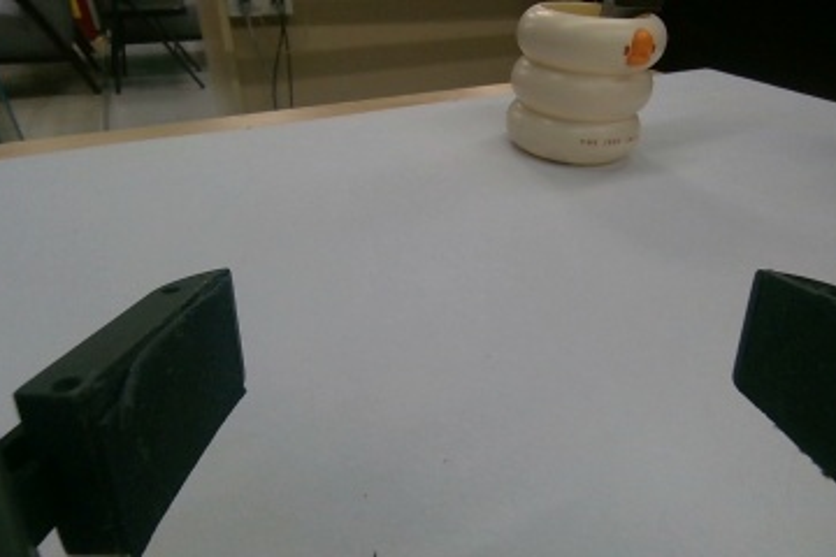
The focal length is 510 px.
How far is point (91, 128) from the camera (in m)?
2.300
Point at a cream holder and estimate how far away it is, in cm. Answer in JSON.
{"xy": [584, 77], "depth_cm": 33.8}
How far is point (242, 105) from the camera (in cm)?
150.3
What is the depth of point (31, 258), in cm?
24.7
